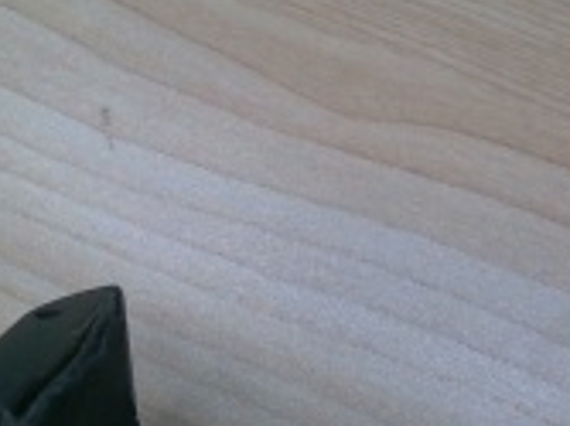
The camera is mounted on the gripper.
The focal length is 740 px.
[INFO] depth diff the spot at (295, 144) - the spot at (285, 376): 2.3 centimeters.
[INFO] the spot at (127, 69) distance from viewpoint: 14.4 centimeters.
[INFO] estimated depth of the spot at (510, 322): 10.9 centimeters.
[INFO] the spot at (291, 414) depth estimate: 10.5 centimeters.
[INFO] the spot at (356, 315) depth: 11.3 centimeters.
